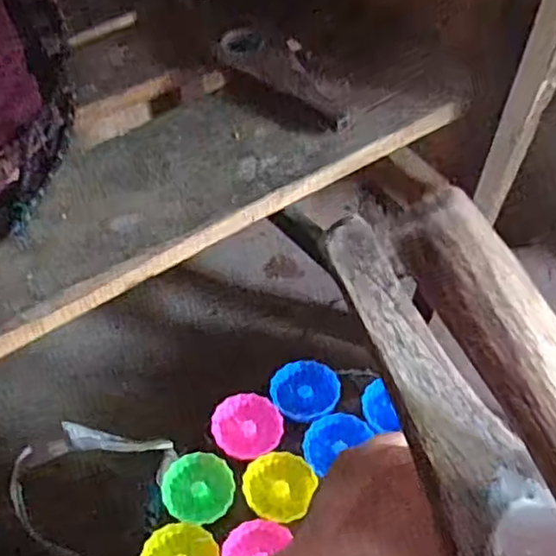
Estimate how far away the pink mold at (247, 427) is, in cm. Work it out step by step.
Edges: (210, 427), (283, 427)
True size: about 6.6 cm
Apparent size = 283 - 210 = 73 px
Focal length: about 650 px
Depth = focal length * true size / apparent size = 650 * 6.6 / 73 = 58.8 cm
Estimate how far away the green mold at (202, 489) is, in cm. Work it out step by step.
Edges: (160, 489), (236, 489)
True size: about 6.5 cm
Apparent size = 236 - 160 = 76 px
Depth = focal length * true size / apparent size = 650 * 6.5 / 76 = 55.6 cm
